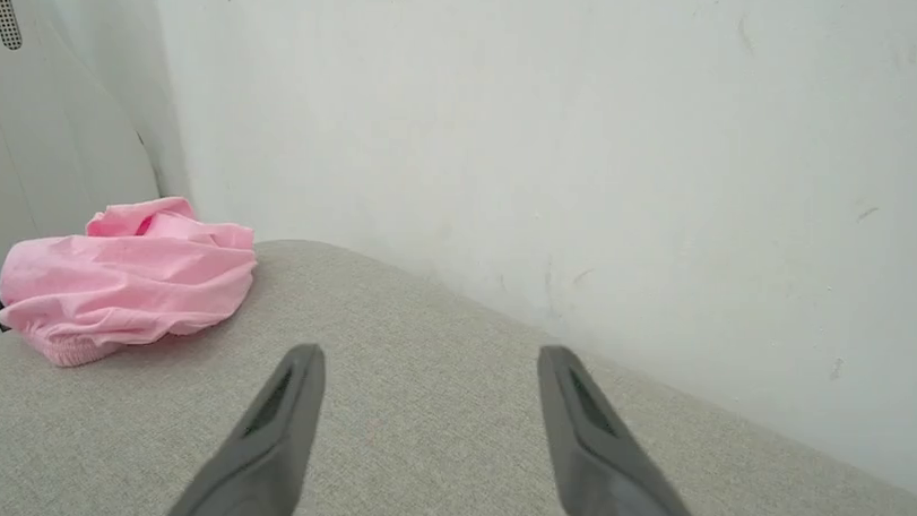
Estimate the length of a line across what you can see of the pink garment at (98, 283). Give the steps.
Physical size ≈ 20.2 cm
Endpoints: (0, 311), (253, 241)
Size in pixels = √((253 - 0)² + (311 - 241)²) = 263 px
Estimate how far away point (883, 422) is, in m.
0.44
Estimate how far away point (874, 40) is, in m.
0.35
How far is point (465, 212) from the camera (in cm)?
63.3
